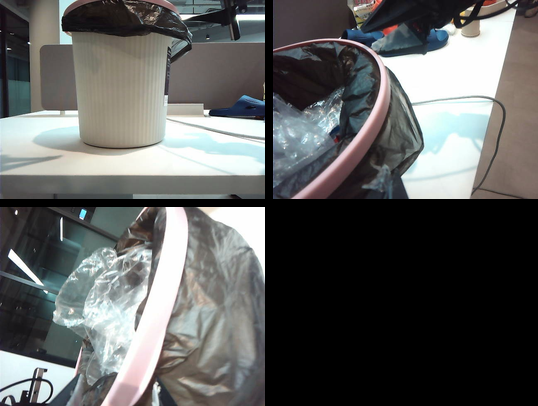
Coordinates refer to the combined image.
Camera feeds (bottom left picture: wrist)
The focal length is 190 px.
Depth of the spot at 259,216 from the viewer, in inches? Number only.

15.8

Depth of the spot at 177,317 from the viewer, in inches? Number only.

3.9

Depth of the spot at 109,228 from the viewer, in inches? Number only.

111.9

